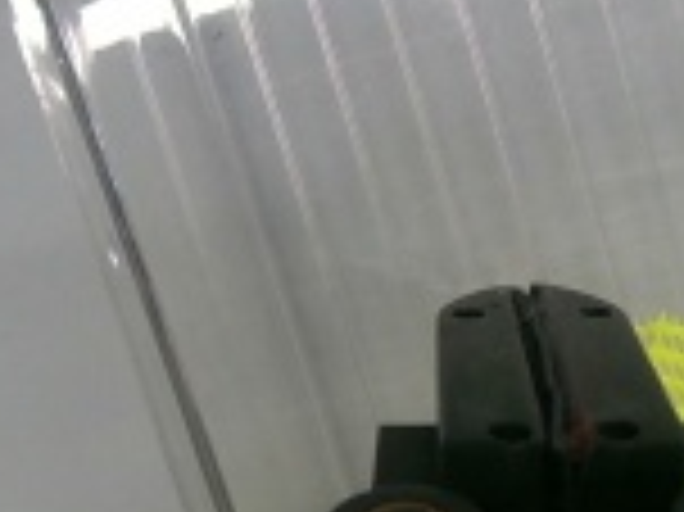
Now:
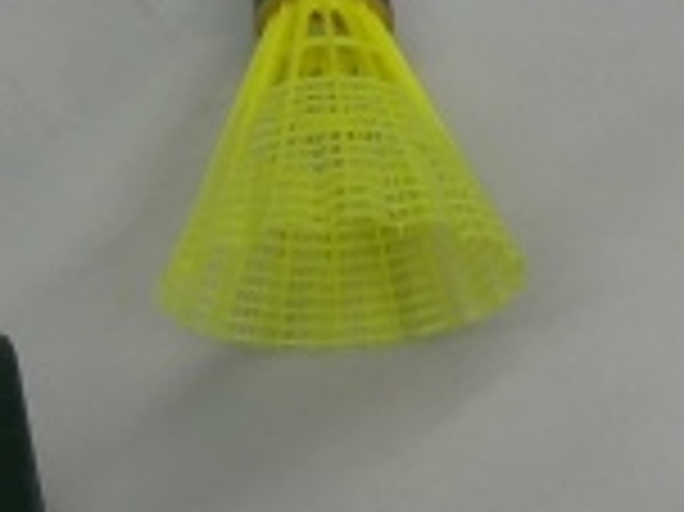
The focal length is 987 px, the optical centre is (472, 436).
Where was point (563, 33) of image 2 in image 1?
out of view
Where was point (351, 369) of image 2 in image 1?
out of view
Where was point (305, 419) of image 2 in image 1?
out of view
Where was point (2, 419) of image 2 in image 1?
on the gripper
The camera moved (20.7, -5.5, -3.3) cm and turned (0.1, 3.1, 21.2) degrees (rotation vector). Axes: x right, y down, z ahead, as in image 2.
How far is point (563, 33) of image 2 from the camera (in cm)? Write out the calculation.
Match in image 1: out of view, so can't triangulate
Estimated depth ≈ 20.9 cm
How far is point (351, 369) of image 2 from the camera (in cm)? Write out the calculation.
Match in image 1: out of view, so can't triangulate
Estimated depth ≈ 20.9 cm
